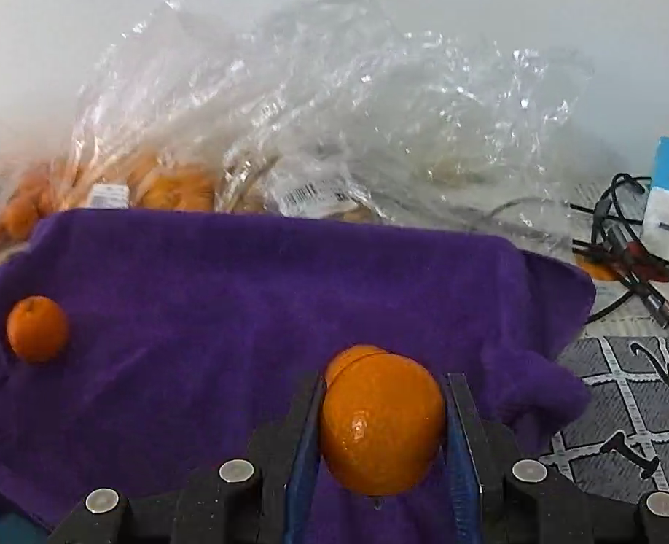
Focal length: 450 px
How far does the large orange @ x=382, y=421 sit from the towel @ x=243, y=316? Report lengths in centimeters.
17 cm
Camera distance of the spot at pixel x=23, y=176? Report lengths in centimeters.
35 cm
Tell me the distance from the viewpoint to the spot at pixel x=408, y=470. Report lengths in centimeters.
9 cm
I want the one farther from the camera, the large orange @ x=382, y=421 or the towel @ x=243, y=316.
The towel
Camera distance of the spot at pixel x=528, y=345? Report lengths in centimeters.
18 cm
From where the camera stands, is the spot at pixel x=554, y=419 or the spot at pixel x=370, y=55 closer?
The spot at pixel x=554, y=419
Would the spot at pixel x=628, y=329 be more than 50 cm from the camera in this shot? Reply YES or NO.
NO
